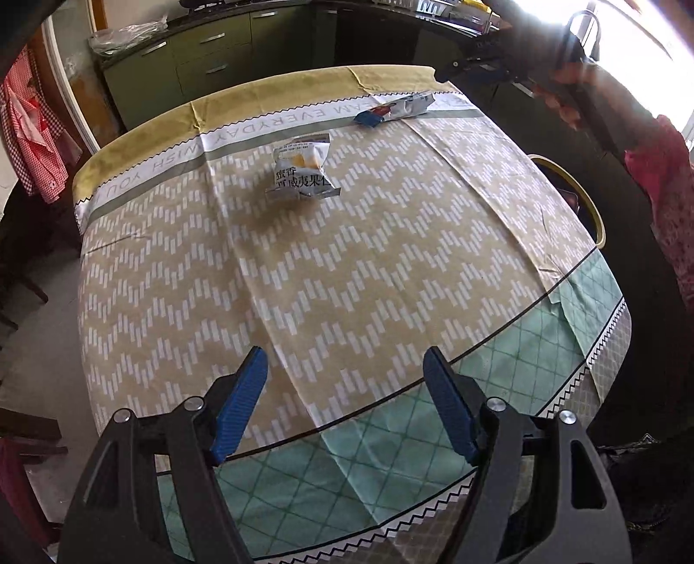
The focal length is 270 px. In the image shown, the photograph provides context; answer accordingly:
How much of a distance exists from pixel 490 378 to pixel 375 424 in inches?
3.62

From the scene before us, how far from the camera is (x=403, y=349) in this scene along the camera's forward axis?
17.5cm

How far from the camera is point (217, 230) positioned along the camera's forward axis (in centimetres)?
20.4

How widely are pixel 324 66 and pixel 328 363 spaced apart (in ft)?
5.86

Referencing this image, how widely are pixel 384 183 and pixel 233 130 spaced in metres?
0.20

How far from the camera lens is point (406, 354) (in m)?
0.17

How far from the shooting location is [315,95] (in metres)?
0.31

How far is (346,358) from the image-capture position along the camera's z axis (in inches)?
6.71

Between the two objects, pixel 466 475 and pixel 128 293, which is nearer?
pixel 466 475

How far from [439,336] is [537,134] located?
2.708 feet

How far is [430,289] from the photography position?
0.643ft

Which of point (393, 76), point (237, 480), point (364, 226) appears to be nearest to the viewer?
point (237, 480)

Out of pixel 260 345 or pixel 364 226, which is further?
pixel 364 226

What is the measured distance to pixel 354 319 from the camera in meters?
0.18

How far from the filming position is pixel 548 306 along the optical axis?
19.8cm

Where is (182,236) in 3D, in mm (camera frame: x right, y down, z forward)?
(-141, -41, 200)

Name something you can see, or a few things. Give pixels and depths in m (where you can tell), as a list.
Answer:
- long blue-and-white wrapper (395,109): 0.273 m
- yellow-rimmed bin (577,195)
- patterned tablecloth (369,243): 0.209 m
- white snack packet (302,169): 0.195 m

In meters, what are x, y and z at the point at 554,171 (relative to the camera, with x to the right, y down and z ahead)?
(0.451, -0.243, 0.403)
